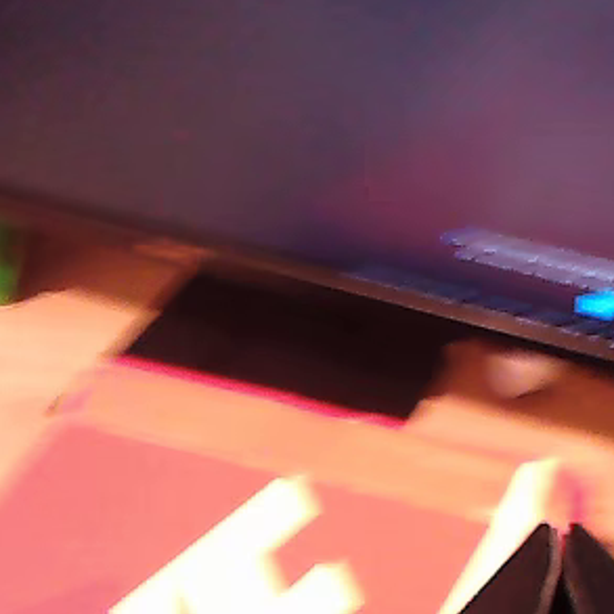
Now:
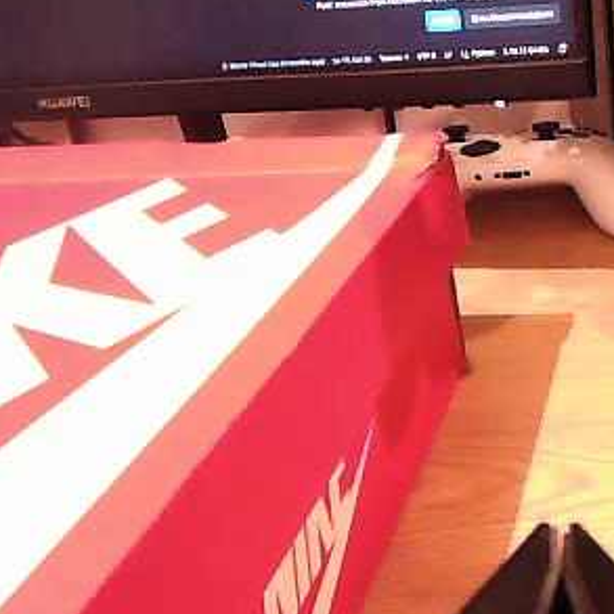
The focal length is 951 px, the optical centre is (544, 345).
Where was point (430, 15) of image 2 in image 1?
[582, 300]
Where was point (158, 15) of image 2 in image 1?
[273, 208]
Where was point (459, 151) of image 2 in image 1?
hidden
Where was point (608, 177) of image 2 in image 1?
out of view
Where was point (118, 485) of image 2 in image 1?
out of view
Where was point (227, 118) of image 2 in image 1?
hidden
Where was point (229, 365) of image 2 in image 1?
out of view
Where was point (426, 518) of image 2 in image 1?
out of view
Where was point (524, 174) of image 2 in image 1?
out of view
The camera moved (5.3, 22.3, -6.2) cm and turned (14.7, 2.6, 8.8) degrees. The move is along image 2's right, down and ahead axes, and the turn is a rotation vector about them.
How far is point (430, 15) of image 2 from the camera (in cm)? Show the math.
In image 1: (582, 300)
Lens distortion: small
Corrected for the turn = (582, 300) rotated by (-14.7, -2.6, -8.8) degrees = (551, 544)
Disparity in y = 544 − 15 = 529 px
Pixels from centre = 544 − 345 = 199 px
Depth = (focal length × move down − pixels from centre × move ahead) / disparity = (951 × 22.3 − 199 × (-6.2)) / 529 = (21207.3 − (-1233.8)) / 529 = 22441.1 / 529 = 42.4 cm
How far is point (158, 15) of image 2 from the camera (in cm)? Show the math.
In image 1: (273, 208)
Lens distortion: small
Corrected for the turn = (273, 208) rotated by (-14.7, -2.6, -8.8) degrees = (226, 500)
Disparity in y = 500 − 15 = 485 px
Pixels from centre = 500 − 345 = 155 px
Depth = (focal length × move down − pixels from centre × move ahead) / disparity = (951 × 22.3 − 155 × (-6.2)) / 485 = (21207.3 − (-961)) / 485 = 22168.3 / 485 = 45.7 cm
